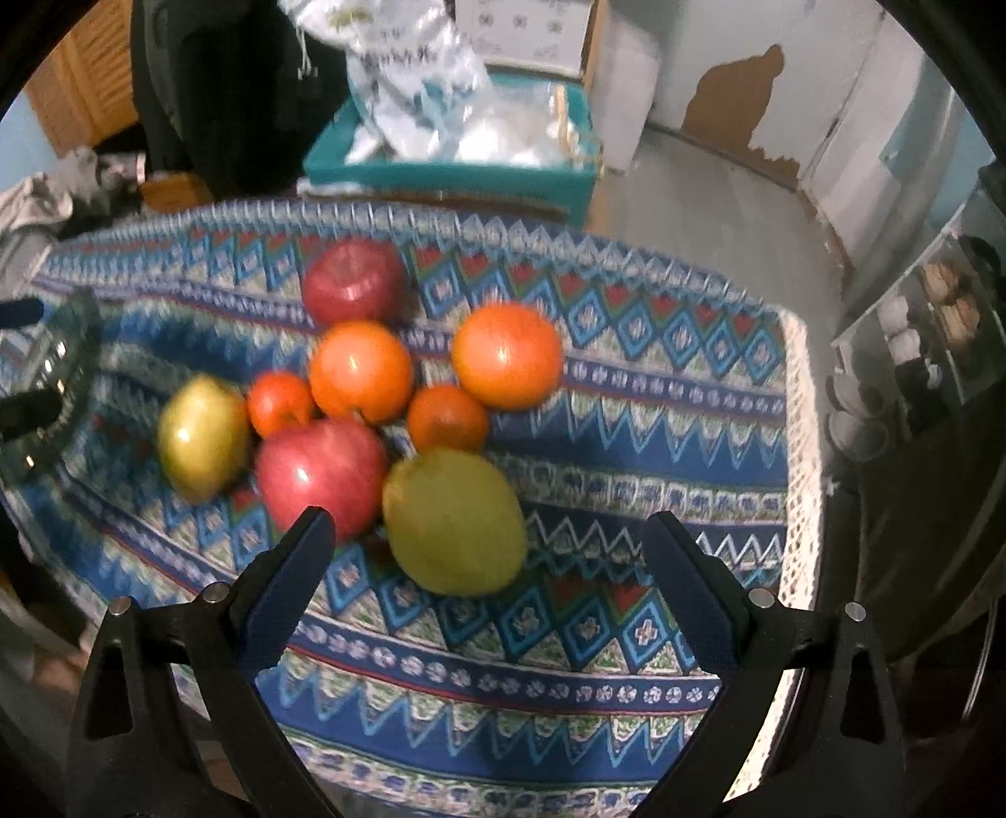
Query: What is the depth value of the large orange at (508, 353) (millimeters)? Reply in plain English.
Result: The z-distance from the camera to the large orange at (508, 353) is 204 millimeters.
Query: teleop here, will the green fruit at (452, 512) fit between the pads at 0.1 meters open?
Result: yes
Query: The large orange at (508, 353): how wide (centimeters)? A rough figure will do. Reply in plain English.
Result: From the image, the width of the large orange at (508, 353) is estimated at 6 centimeters.
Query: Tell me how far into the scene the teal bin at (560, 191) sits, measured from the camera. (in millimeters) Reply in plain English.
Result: The estimated depth of the teal bin at (560, 191) from the camera is 380 millimeters.
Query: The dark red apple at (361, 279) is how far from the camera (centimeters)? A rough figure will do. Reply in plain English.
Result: From the viewpoint of this photo, the dark red apple at (361, 279) is 21 centimeters away.
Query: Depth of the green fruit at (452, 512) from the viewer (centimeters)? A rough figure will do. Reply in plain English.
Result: The green fruit at (452, 512) lies at roughly 17 centimeters from the camera.
